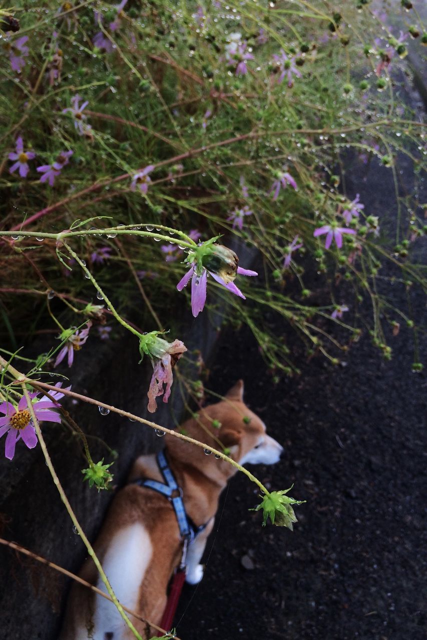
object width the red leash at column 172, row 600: 2 centimetres
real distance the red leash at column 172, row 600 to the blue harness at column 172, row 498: 19 centimetres
